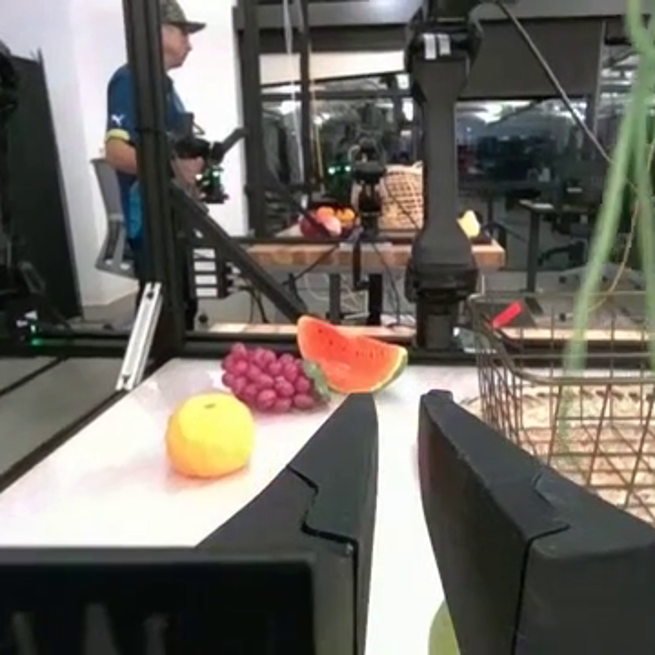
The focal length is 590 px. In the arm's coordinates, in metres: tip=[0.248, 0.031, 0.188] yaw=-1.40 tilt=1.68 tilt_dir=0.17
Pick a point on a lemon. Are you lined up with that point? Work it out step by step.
Lemon: at (211, 421)
Going straight down, the gripper lands: below the picture
Gap right in the picture ≈ -0.127 m
Gap up in the picture ≈ 0.345 m
Picture right, in the arm's axes = (cos(yaw), sin(yaw)) = (cos(-1.40), sin(-1.40)) = (0.170, -0.985)
Picture up, in the arm's axes = (-sin(yaw), cos(yaw)) = (0.985, 0.170)
Move = gap right × picture right + gap up × picture up = -0.127 × (0.170, -0.985) + 0.345 × (0.985, 0.170) = (0.318, 0.184) m
New position = tip + move = (0.248, 0.031) + (0.318, 0.184) = (0.566, 0.215) m
Distance to move = √(0.318² + 0.184²) = 0.367 m
Lined up (within 0.02 m)? 0.367 ≥ 0.02, so no
